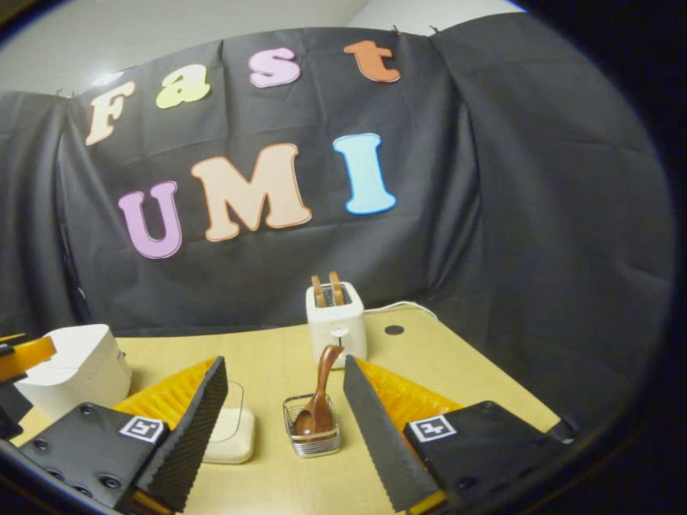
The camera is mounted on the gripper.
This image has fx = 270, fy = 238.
The wooden spoon at [322, 396] and the spot at pixel [439, 376] differ in depth, and the closer of them is the wooden spoon at [322, 396].
From the lens, the rice dish at [234, 434] is about 306 millimeters away.
The distance from the camera to the spot at pixel [72, 291] is 567 millimeters.
Along the camera's viewing axis, the spot at pixel [232, 148] is 740 millimeters out.
As for the spot at pixel [329, 329] and the spot at pixel [210, 173], the farther away is the spot at pixel [210, 173].
